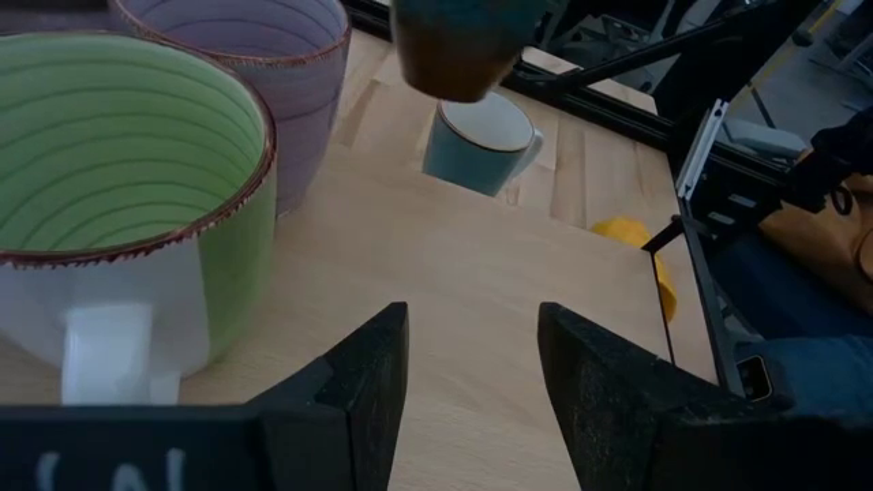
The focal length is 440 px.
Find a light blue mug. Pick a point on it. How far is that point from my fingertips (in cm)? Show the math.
Where the fingertips would meet: pixel (481, 327), depth: about 11.0 cm
Light blue mug: pixel (486, 138), depth: about 39.4 cm
Forward = object depth - fingertip depth = 39.4 - 11.0 = 28.4 cm
Right of the fingertips: about 3.1 cm
Down from the fingertips: about -11.9 cm
Straight-line distance = sqrt(forward^2 + right^2 + down^2) = sqrt(28.4^2 + 3.1^2 + (-11.9)^2) = 30.9 cm
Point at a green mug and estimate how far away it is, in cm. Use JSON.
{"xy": [138, 134], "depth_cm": 14.8}
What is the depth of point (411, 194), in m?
0.279
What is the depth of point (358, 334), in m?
0.086
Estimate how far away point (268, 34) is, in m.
0.215
